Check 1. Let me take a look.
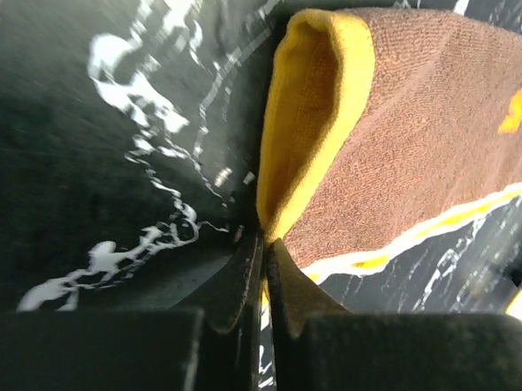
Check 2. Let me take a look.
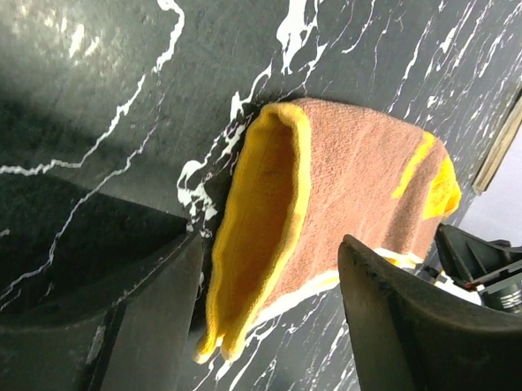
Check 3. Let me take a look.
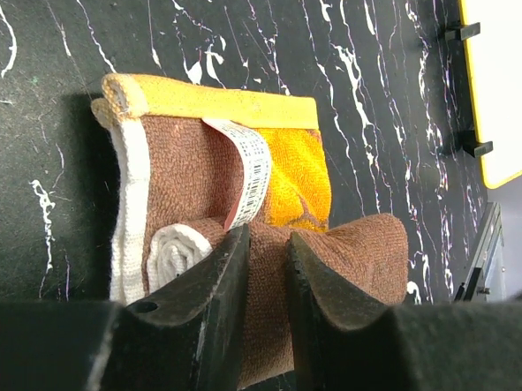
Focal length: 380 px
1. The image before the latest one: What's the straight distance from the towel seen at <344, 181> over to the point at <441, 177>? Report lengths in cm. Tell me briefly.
22.4 centimetres
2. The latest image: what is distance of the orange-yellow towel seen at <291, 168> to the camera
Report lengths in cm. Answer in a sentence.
It's roughly 17.8 centimetres from the lens.
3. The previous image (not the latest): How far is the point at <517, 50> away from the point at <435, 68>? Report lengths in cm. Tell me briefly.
About 32.0 centimetres.
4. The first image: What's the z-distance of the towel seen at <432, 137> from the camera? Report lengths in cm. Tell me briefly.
Close to 19.4 centimetres.
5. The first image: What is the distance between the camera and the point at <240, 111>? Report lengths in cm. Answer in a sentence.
The camera is 11.9 centimetres from the point at <240, 111>.
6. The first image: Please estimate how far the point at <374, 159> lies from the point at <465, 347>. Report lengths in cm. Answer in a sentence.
I get 14.6 centimetres.
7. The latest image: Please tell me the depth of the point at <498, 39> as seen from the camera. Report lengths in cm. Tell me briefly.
Depth: 44.6 centimetres.
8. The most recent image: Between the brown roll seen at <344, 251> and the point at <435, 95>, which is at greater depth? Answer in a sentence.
The point at <435, 95> is more distant.
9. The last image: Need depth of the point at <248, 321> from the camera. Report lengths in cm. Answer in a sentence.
That's 13.0 centimetres.
